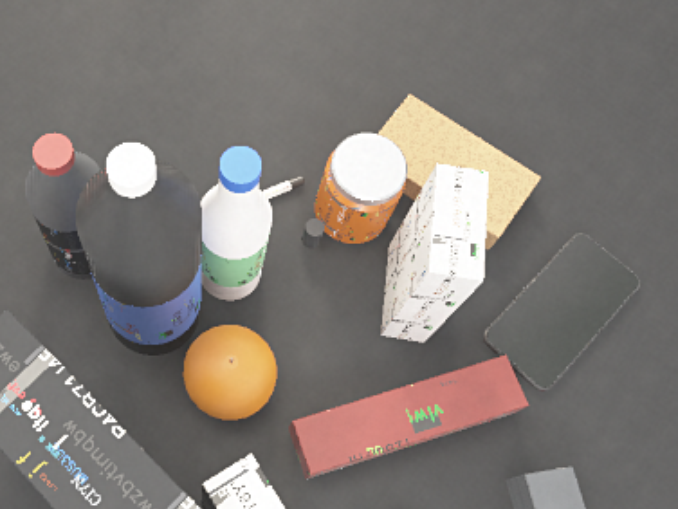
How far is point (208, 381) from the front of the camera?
715mm

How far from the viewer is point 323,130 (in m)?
0.890

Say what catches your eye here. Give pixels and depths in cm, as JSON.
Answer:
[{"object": "box", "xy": [94, 475], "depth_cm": 47.7}]

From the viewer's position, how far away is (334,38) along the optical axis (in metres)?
0.931

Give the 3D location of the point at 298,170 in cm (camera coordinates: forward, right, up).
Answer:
(87.0, -4.1, 8.4)

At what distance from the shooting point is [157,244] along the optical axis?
0.557m

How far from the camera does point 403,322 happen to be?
77.8cm

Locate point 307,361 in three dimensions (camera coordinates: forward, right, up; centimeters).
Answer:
(80.5, -3.0, -9.8)

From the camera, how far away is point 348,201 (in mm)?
769

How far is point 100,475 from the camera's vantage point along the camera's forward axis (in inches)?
18.79

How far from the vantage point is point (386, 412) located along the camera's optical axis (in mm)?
761
